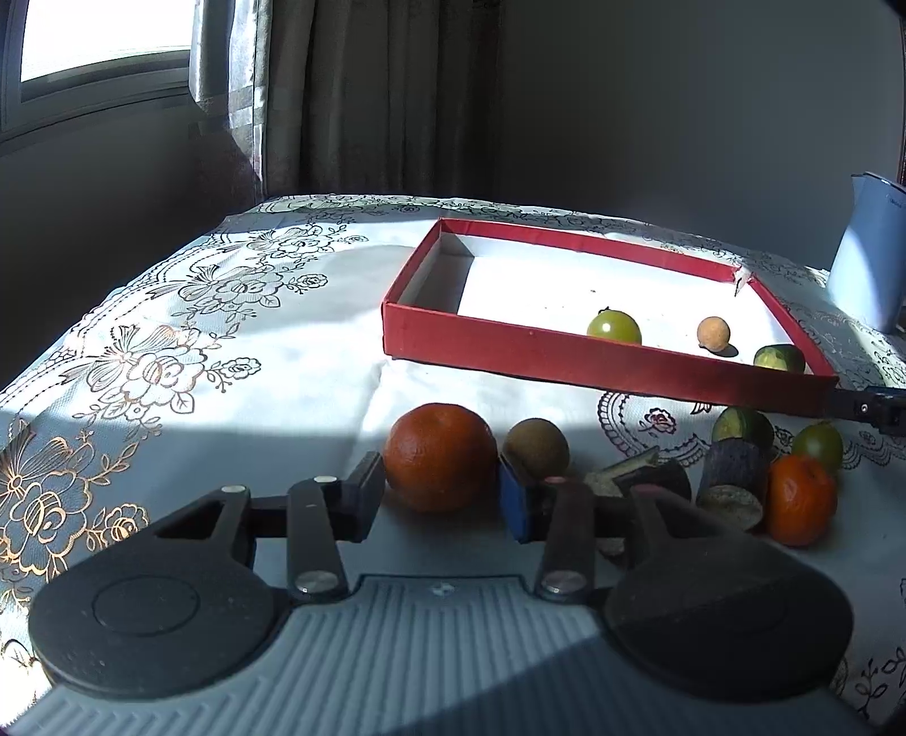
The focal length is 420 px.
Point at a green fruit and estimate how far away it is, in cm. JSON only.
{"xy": [611, 325], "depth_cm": 23.2}
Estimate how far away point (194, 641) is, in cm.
4.1
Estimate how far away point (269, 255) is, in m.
0.382
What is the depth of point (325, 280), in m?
0.329
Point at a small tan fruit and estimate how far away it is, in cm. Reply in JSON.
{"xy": [712, 333], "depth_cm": 26.4}
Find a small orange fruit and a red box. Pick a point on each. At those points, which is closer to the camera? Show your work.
Small orange fruit: at (441, 448), depth: about 13.3 cm
Red box: at (423, 325), depth: about 22.4 cm
Compare the depths: 13.3 < 22.4
Closer: small orange fruit
